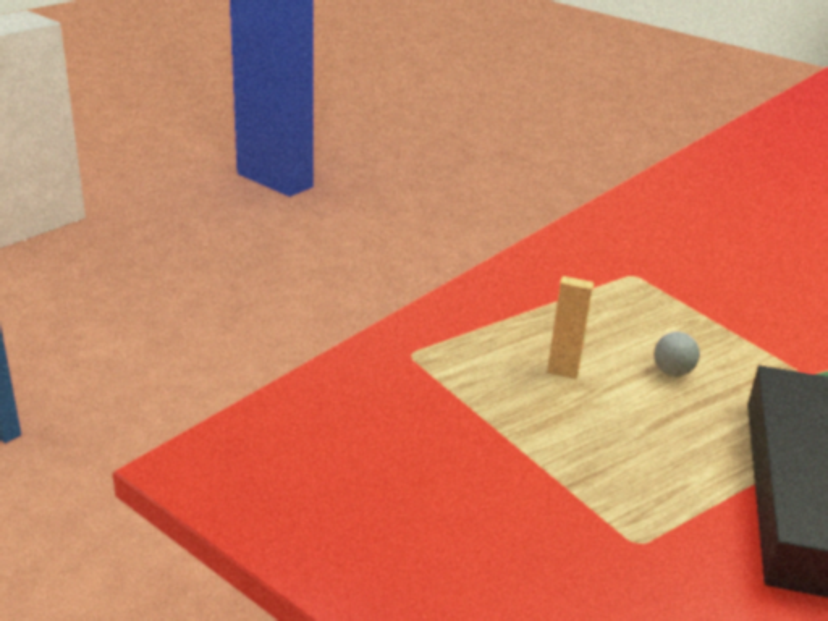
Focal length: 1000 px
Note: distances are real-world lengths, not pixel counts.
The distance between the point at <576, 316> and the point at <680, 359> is 0.110 m.
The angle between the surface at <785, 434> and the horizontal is 0°.
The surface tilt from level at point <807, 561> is 90°.
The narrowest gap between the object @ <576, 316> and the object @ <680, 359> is 0.071 m.
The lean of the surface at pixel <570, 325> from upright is 0°.
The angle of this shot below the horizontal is 31°.
